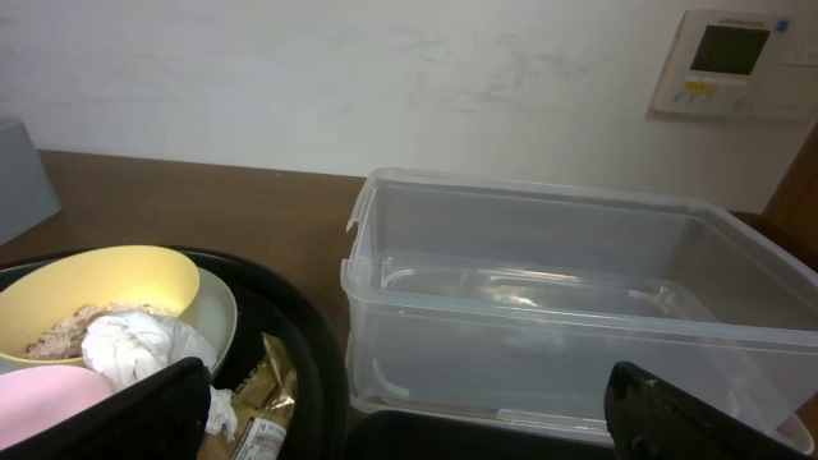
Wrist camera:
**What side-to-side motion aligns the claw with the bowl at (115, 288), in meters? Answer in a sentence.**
To line the gripper up with the bowl at (115, 288), it needs to move 0.226 m left.

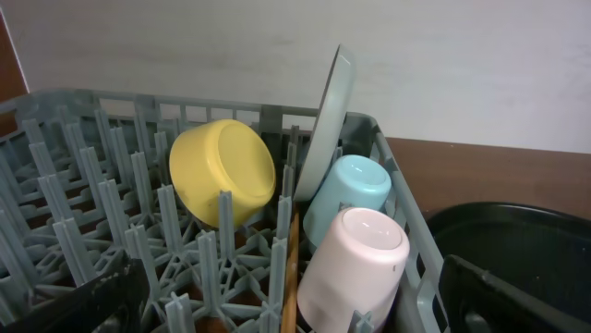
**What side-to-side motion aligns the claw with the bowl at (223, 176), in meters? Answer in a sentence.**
To line the gripper up with the bowl at (223, 176), it needs to move 0.067 m left.

